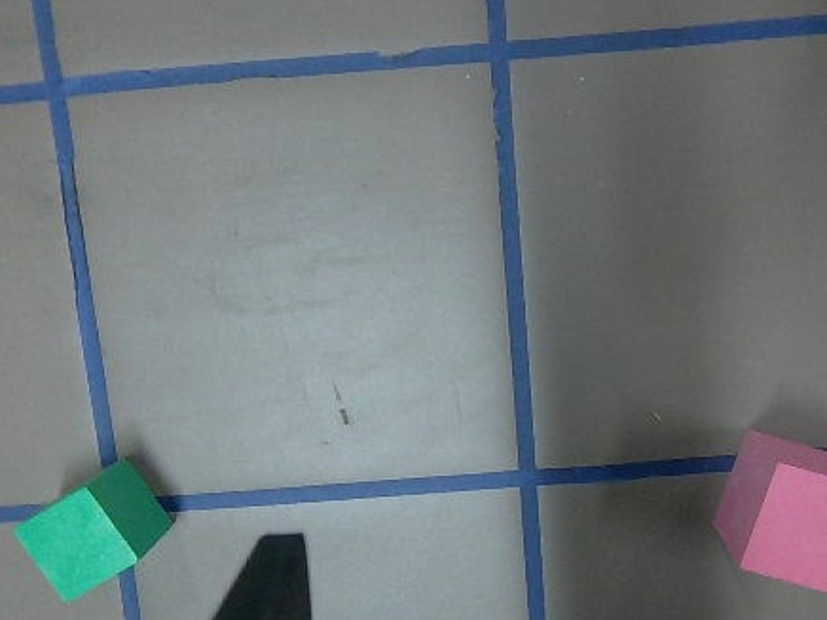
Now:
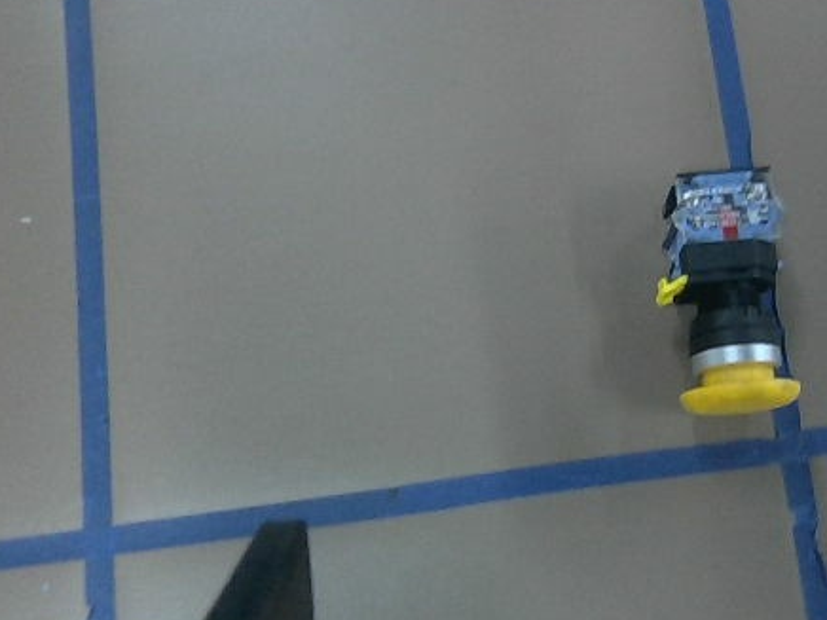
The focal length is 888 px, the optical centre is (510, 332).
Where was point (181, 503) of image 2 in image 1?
[549, 30]
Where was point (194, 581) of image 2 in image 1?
[558, 81]
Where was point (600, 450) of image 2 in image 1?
[824, 11]
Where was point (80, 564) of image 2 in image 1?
[486, 66]
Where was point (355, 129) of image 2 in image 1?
out of view
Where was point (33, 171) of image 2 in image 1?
out of view
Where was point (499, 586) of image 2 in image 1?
[750, 96]
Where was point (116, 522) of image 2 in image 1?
[508, 40]
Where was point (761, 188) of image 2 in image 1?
out of view
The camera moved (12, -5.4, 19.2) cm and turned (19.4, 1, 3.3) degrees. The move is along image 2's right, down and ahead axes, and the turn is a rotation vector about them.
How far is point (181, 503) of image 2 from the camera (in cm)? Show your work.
Same point in image 1: (549, 30)
Lens distortion: small
With the camera's turn undone = (549, 30) rotated by (-19.4, -1, -3.3) degrees = (524, 340)
Parallax in x = 524 - 181 = 343 px
Pixels from centre = 524 - 510 = 14 px
Depth = (focal length · move right - pixels from centre · move ahead) / parallax = (888 · 12 - 14 · 19.2) / 343 = (10656 - 268.8) / 343 = 10387.2 / 343 = 30.3 cm
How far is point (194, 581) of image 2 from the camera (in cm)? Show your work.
Same point in image 1: (558, 81)
Lens distortion: small
With the camera's turn undone = (558, 81) rotated by (-19.4, -1, -3.3) degrees = (535, 386)
Parallax in x = 535 - 194 = 341 px
Pixels from centre = 535 - 510 = 25 px
Depth = (focal length · move right - pixels from centre · move ahead) / parallax = (888 · 12 - 25 · 19.2) / 341 = (10656 - 480) / 341 = 10176 / 341 = 29.8 cm
